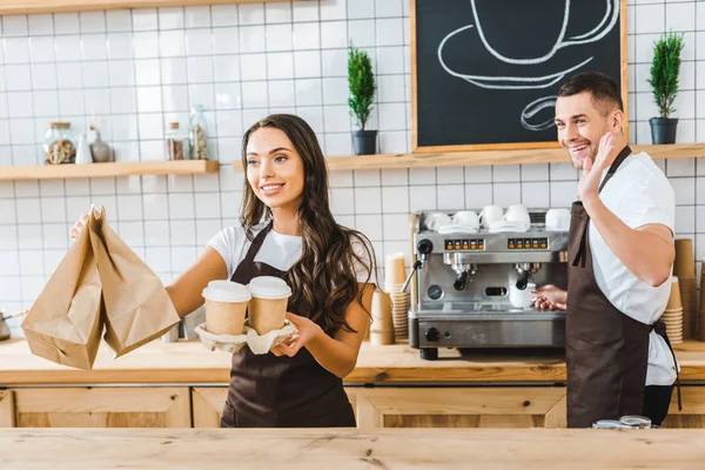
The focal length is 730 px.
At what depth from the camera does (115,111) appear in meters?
3.04

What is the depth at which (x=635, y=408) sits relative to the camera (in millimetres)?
2055

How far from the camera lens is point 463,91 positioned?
2.87 metres

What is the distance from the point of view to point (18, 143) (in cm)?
309

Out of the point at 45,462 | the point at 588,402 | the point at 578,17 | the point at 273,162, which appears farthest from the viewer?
the point at 578,17

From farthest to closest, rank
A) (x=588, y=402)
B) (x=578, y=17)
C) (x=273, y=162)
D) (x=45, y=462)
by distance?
(x=578, y=17) > (x=588, y=402) > (x=273, y=162) > (x=45, y=462)

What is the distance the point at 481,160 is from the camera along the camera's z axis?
2760 millimetres

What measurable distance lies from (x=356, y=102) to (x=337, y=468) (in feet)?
6.02

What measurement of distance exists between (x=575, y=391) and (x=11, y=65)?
8.38 ft

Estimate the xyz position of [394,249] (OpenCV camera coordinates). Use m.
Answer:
(0.17, 0.06, 2.97)

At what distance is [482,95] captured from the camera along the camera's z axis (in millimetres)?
2863

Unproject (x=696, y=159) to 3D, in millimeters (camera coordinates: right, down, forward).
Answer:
(1314, -290, 2811)

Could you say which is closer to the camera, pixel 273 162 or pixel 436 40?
pixel 273 162

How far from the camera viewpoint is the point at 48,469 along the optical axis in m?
1.23

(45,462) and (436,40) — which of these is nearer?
(45,462)

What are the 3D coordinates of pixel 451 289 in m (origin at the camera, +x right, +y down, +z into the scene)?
(0.34, 0.19, 2.54)

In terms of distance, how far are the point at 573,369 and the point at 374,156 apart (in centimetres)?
108

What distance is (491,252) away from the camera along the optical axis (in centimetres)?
243

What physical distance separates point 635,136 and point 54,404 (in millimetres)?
2329

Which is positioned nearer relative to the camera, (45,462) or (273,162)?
(45,462)

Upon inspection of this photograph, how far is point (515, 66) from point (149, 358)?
5.70 feet

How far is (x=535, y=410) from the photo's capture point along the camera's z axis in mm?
2373

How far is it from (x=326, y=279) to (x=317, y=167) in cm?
28
